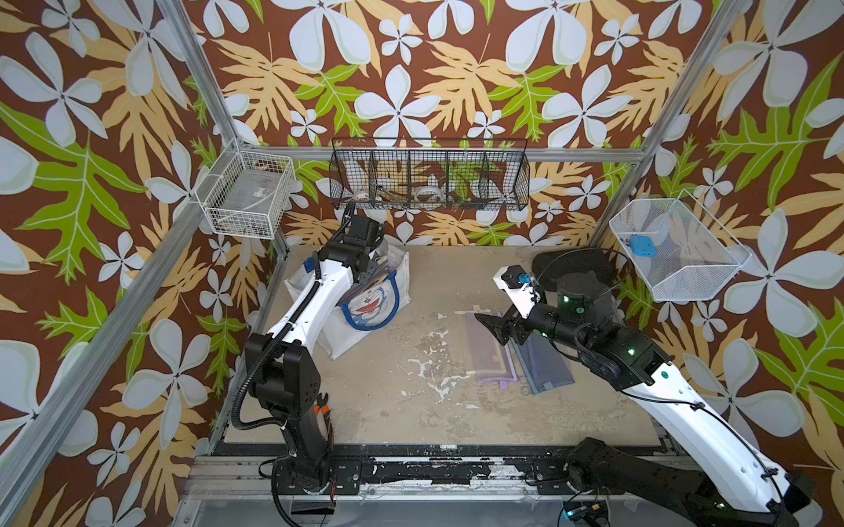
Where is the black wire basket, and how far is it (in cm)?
(373, 173), 98.5 cm
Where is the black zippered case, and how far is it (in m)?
(598, 264), 1.104 m
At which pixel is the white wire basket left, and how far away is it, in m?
(240, 193), 0.876 m
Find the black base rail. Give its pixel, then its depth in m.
(540, 471), 0.762 m
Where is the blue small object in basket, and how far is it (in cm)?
(643, 244), 87.6 cm
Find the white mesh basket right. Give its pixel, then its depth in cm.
(692, 258), 80.3 cm
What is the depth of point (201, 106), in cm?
81.3
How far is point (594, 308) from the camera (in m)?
0.45
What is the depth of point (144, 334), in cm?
63.3
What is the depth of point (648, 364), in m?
0.44
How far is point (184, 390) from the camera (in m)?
0.75
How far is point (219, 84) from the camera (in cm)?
82.3
